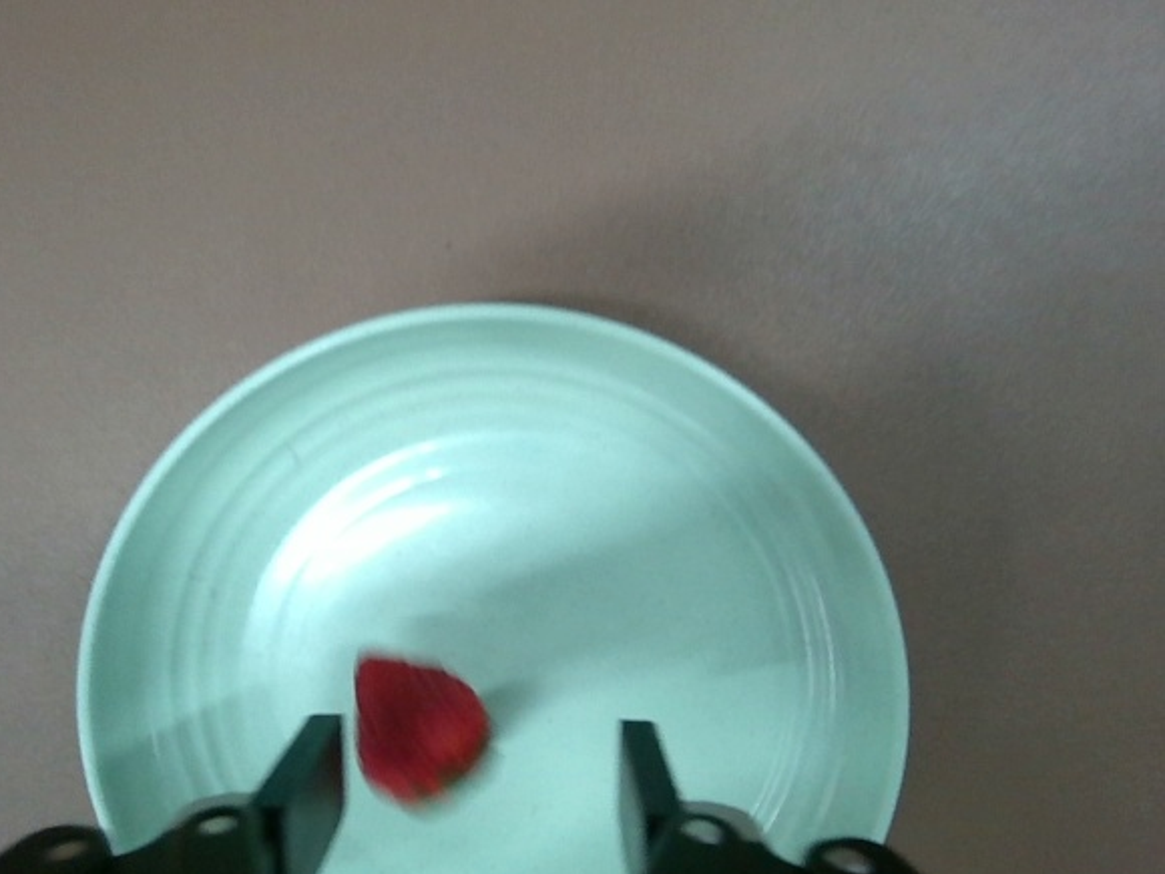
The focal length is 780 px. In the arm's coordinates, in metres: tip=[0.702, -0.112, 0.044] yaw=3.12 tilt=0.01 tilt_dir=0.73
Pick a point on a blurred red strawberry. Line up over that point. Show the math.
Blurred red strawberry: pixel (420, 726)
Where the gripper would land: (484, 756)
Error right in the image ≈ -0.013 m
Error up in the image ≈ 0.009 m
Image right, in the arm's axes = (cos(yaw), sin(yaw)) = (cos(3.12), sin(3.12)) = (-1.000, 0.022)
Image up, in the arm's axes = (-sin(yaw), cos(yaw)) = (-0.022, -1.000)
Move = error right × image right + error up × image up = -0.013 × (-1.000, 0.022) + 0.009 × (-0.022, -1.000) = (0.013, -0.009) m
Target = tip + move = (0.702, -0.112) + (0.013, -0.009) = (0.715, -0.121) m
Length of the move = √(0.013² + (-0.009)²) = 0.016 m
Lined up before moving (within 0.02 m)? 0.016 < 0.02, so yes
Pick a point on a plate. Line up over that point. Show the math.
Plate: pixel (545, 461)
Where the gripper would land: (484, 756)
Error right in the image ≈ 0.016 m
Error up in the image ≈ 0.065 m
Image right, in the arm's axes = (cos(yaw), sin(yaw)) = (cos(3.12), sin(3.12)) = (-1.000, 0.022)
Image up, in the arm's axes = (-sin(yaw), cos(yaw)) = (-0.022, -1.000)
Move = error right × image right + error up × image up = 0.016 × (-1.000, 0.022) + 0.065 × (-0.022, -1.000) = (-0.017, -0.065) m
Target = tip + move = (0.702, -0.112) + (-0.017, -0.065) = (0.685, -0.177) m
Length of the move = √((-0.017)² + (-0.065)²) = 0.067 m
Lined up before moving (within 0.02 m)? 0.067 ≥ 0.02, so no
